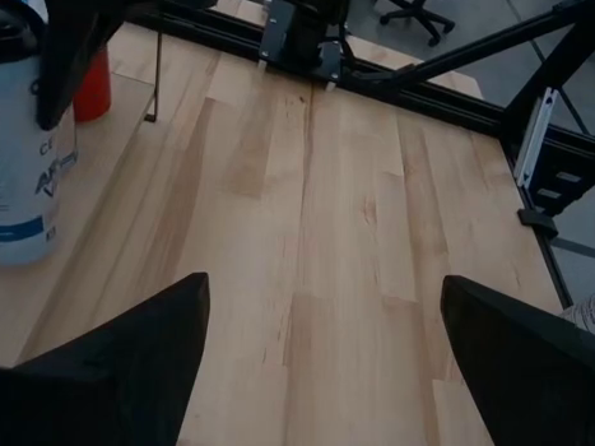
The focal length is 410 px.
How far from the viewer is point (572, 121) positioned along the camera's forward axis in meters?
2.840

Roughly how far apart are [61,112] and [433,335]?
0.369 metres

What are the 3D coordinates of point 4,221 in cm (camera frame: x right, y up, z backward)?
(-17.2, 0.1, -24.0)

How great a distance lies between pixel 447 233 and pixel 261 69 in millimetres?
354

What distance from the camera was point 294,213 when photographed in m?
0.457

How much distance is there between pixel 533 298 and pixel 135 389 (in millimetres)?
529

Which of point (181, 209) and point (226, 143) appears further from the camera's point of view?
point (226, 143)

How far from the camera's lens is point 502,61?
10.022 ft

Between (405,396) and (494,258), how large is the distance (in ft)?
0.782

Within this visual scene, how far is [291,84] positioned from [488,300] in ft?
1.862

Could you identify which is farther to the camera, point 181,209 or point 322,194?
point 322,194

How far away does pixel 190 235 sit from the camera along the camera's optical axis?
39.9 cm

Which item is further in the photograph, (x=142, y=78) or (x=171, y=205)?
(x=142, y=78)

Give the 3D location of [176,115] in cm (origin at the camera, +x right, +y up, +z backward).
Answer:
(-14.5, 12.9, -49.6)

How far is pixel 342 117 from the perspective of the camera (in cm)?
59.8

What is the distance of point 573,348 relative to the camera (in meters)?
0.068

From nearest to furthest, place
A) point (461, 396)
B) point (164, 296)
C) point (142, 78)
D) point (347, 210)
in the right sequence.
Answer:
point (164, 296), point (461, 396), point (347, 210), point (142, 78)

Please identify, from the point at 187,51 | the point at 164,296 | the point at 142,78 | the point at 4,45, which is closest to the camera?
the point at 164,296

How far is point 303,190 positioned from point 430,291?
180mm

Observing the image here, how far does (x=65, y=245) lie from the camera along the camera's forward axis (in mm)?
309

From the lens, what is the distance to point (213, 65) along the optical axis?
581 millimetres

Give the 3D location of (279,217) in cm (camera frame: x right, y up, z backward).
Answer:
(-1.9, 0.6, -44.7)

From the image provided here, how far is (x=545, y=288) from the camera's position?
50.6cm
